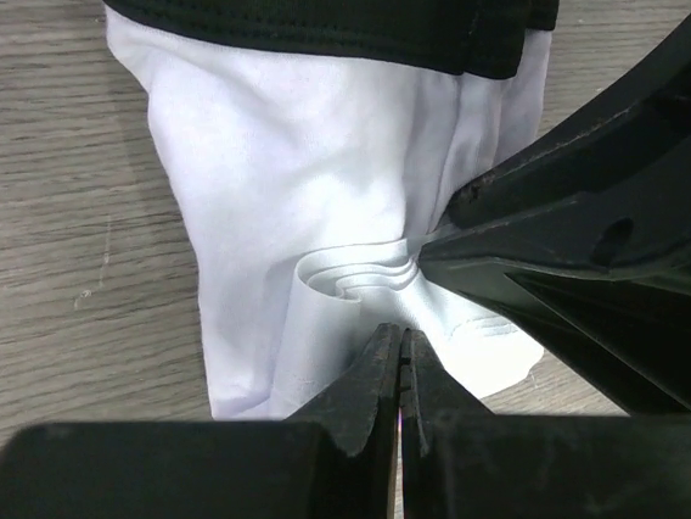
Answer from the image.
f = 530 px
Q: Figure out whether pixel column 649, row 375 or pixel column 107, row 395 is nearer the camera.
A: pixel column 649, row 375
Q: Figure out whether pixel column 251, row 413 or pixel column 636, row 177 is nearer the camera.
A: pixel column 636, row 177
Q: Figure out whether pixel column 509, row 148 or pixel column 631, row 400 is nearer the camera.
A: pixel column 631, row 400
